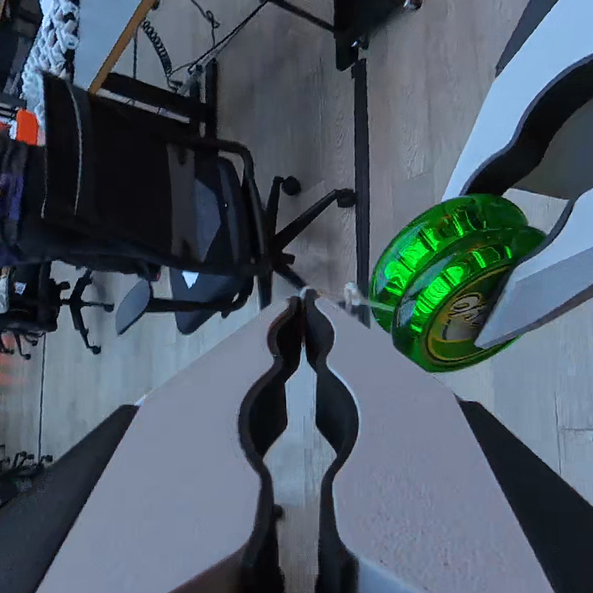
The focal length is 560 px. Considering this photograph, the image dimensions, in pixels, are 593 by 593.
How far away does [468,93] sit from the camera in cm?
159.8

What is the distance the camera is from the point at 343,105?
2060 mm

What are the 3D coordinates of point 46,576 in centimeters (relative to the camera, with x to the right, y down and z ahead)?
(-3.1, 3.5, 6.6)

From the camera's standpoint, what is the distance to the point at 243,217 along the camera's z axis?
173.6cm

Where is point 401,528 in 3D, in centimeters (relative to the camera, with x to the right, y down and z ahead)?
(1.4, 3.1, 7.1)

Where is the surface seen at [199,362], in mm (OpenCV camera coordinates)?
(-19, 13, 107)

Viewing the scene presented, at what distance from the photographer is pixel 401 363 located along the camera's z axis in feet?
0.344

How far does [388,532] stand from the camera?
0.231ft

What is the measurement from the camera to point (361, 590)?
0.067 meters

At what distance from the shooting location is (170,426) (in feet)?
0.295

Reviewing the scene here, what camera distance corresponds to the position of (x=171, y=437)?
88mm

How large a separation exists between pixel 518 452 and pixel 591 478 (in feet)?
4.310

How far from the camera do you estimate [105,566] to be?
6.7 cm
